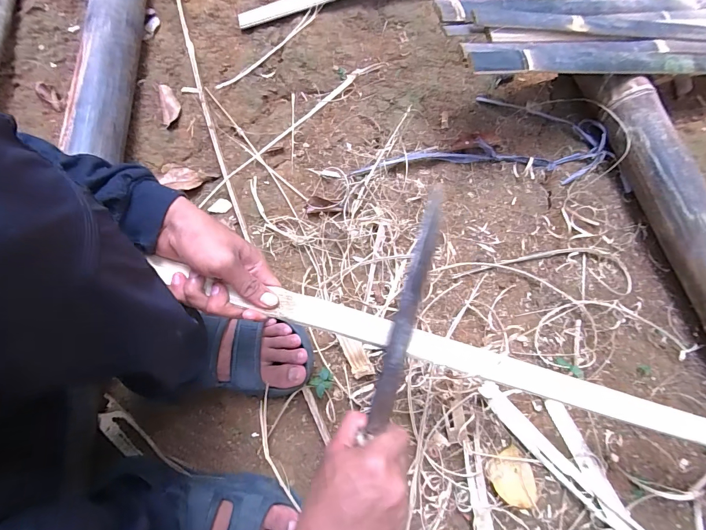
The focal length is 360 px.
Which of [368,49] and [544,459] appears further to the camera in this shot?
[368,49]

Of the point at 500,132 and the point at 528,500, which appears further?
the point at 500,132

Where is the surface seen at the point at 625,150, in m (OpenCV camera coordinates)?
(0.419, -0.176, 0.552)

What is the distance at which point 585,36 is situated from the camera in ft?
1.773

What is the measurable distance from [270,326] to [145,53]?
622 mm

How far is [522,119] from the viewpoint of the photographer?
63.3cm

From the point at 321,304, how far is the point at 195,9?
2.405ft

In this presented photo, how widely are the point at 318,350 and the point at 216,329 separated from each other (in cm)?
14.5

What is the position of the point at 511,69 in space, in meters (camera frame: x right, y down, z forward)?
(0.218, -0.269, 0.493)

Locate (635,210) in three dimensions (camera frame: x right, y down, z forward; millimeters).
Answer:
(458, -89, 581)

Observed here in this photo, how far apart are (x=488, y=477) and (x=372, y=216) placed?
0.390 meters

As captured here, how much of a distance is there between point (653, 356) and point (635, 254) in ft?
0.507

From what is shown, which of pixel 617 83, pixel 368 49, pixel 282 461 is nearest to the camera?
pixel 282 461

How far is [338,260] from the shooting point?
55.7 centimetres

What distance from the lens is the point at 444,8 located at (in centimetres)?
52.0

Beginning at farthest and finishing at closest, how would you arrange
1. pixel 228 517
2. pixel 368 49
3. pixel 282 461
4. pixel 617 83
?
1. pixel 368 49
2. pixel 617 83
3. pixel 282 461
4. pixel 228 517

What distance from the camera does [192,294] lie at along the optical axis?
1.073ft

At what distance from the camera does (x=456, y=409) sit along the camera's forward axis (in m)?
0.479

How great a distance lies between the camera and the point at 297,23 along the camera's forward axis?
2.298ft

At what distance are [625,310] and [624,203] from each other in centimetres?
18.4

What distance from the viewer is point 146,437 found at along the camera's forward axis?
0.488 metres

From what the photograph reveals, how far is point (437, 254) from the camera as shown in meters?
0.558

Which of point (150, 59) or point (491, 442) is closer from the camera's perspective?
point (491, 442)
